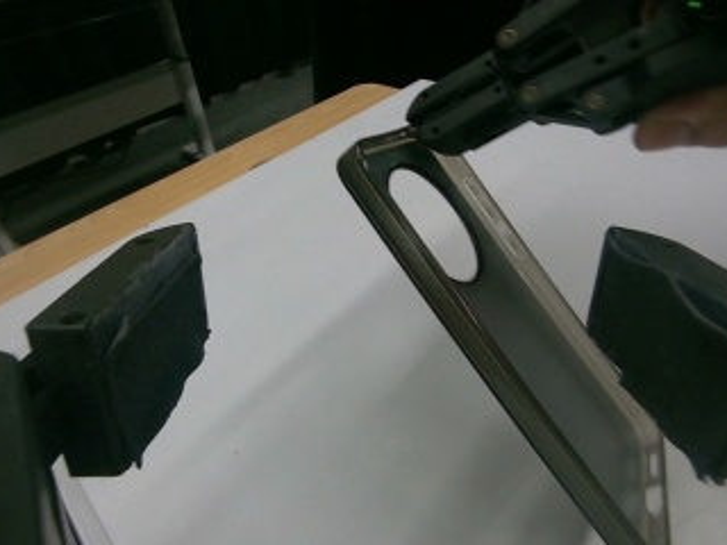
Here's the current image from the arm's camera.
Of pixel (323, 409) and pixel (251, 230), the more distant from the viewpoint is pixel (251, 230).
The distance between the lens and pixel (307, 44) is 257 cm.
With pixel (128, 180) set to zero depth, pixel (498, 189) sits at -144 cm.
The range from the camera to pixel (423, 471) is 24 cm.
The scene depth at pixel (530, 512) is 22 cm.
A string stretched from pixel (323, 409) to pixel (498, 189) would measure 26 cm.
